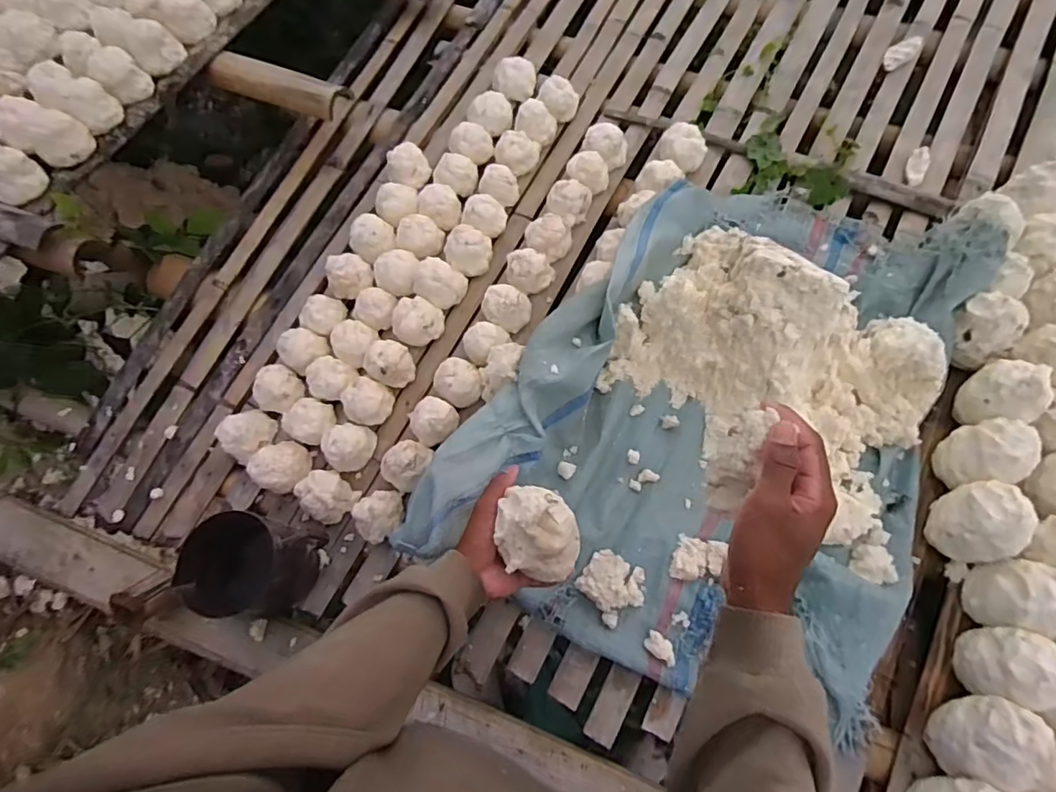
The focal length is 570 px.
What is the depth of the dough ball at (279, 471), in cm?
81.4
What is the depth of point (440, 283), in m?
0.860
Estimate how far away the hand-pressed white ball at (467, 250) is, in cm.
91.2
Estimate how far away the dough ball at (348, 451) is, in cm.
81.1
